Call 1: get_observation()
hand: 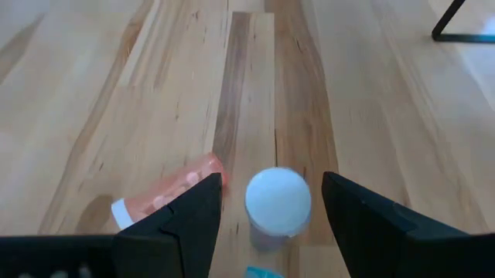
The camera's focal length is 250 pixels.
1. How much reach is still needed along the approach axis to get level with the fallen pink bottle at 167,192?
Measured along the approach axis, the fingertips are short of the fallen pink bottle at 167,192 by 3.8 cm.
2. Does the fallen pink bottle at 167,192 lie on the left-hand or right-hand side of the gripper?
With respect to the fingers, the fallen pink bottle at 167,192 is located on the left.
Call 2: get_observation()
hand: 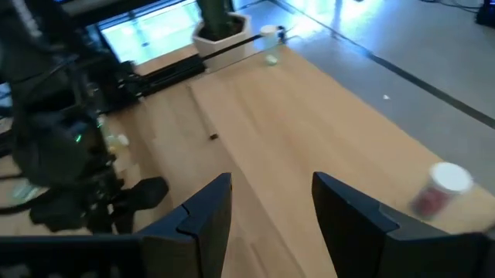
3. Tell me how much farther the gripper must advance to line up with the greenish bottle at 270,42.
In the pointing direction, the distance still to close between the jaws and the greenish bottle at 270,42 is 33.6 cm.
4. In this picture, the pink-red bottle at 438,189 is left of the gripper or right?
Relative to the gripper, the pink-red bottle at 438,189 is on the right.
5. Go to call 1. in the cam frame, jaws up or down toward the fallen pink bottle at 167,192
To point right at the fallen pink bottle at 167,192, the image-frame shift for the gripper is down.
